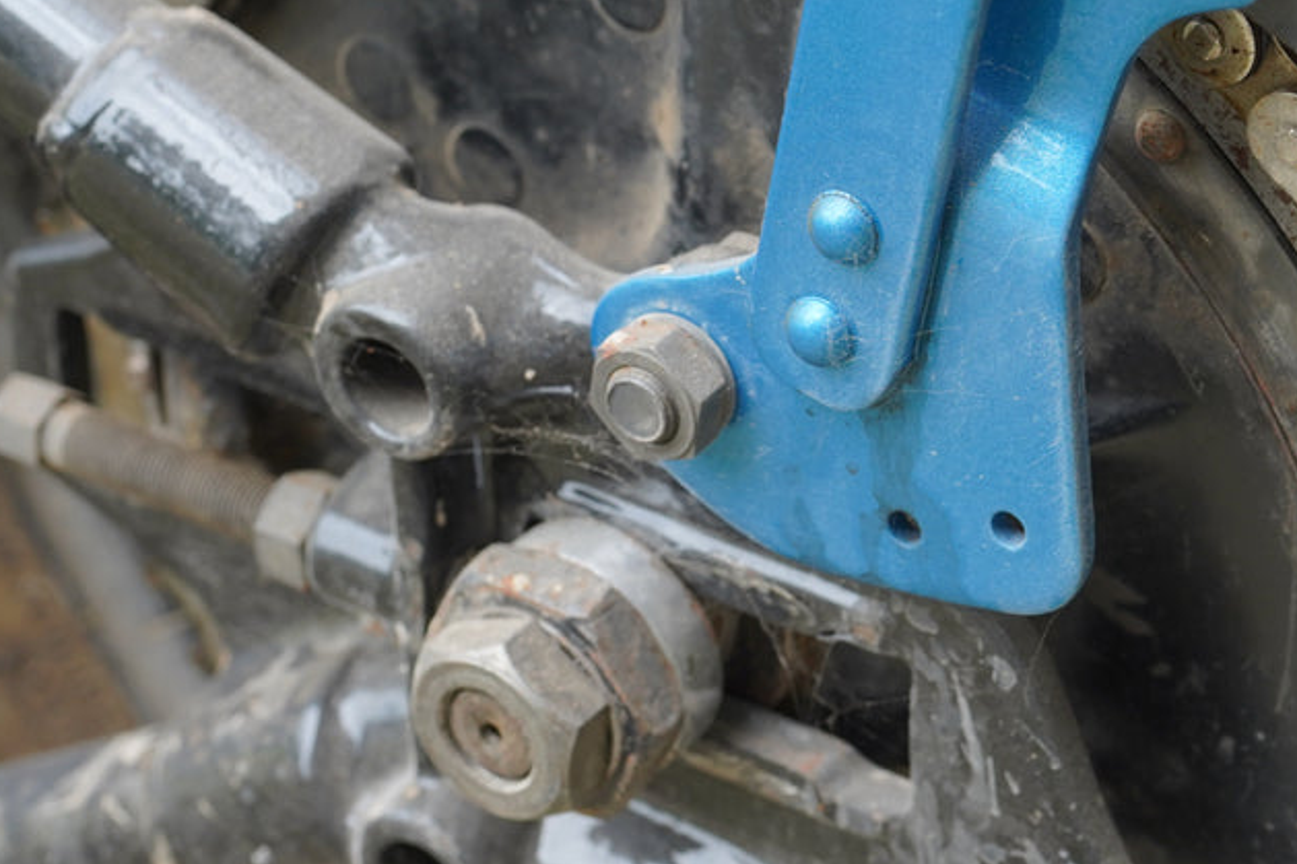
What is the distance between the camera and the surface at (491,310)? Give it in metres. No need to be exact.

0.54 m

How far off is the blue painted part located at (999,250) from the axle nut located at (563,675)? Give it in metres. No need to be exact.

0.10 m

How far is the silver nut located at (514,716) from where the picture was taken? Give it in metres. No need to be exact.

0.56 m

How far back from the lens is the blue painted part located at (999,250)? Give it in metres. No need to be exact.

0.50 m

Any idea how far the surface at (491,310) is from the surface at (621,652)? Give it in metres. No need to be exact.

0.05 m

